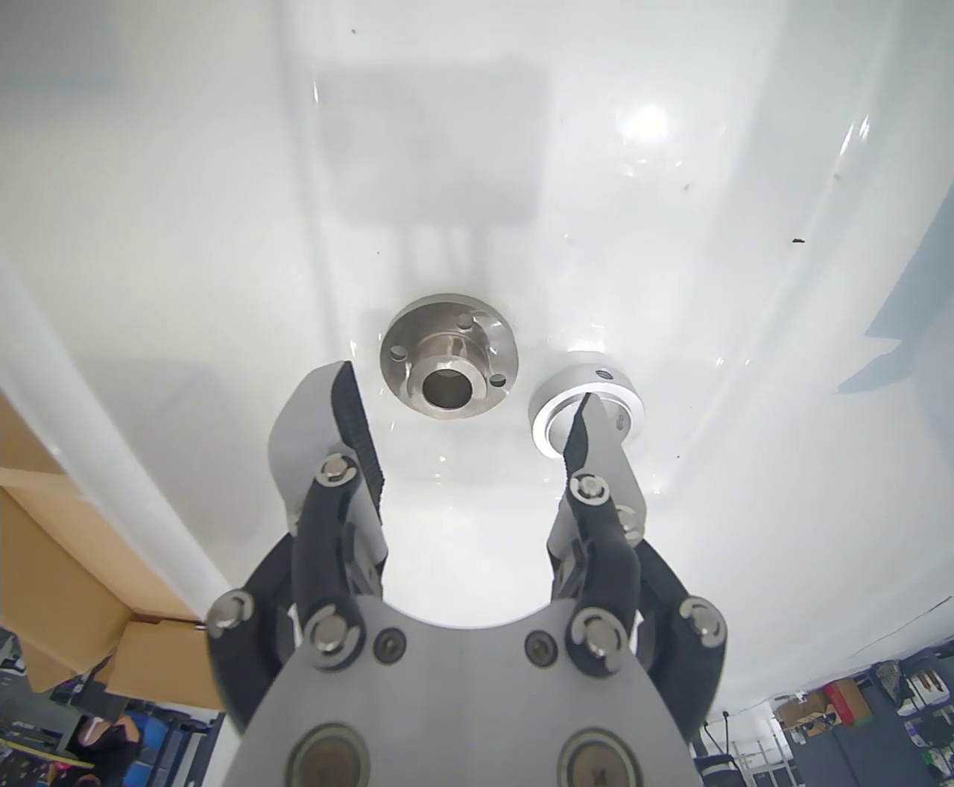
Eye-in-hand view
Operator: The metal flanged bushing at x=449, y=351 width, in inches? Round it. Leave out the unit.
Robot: 2
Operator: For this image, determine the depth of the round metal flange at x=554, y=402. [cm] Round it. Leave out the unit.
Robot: 15
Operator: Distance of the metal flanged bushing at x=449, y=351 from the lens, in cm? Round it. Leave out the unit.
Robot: 13
